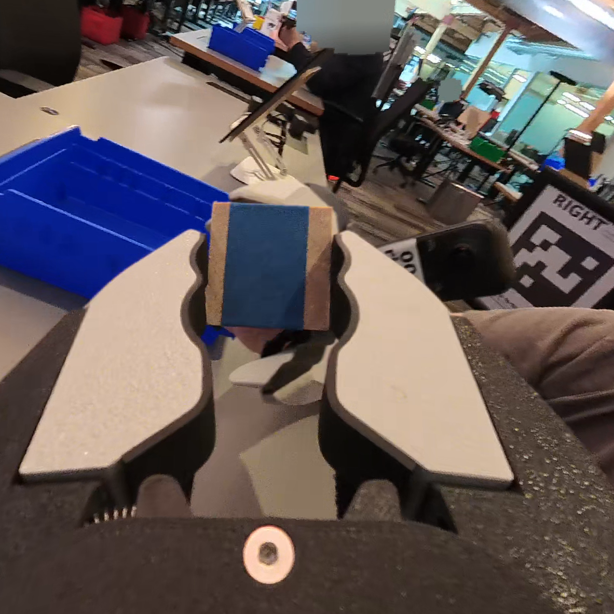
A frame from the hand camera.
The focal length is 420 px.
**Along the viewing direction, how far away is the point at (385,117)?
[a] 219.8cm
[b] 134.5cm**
a

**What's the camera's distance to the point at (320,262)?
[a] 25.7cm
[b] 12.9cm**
b

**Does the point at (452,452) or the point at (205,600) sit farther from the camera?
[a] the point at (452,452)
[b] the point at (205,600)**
a

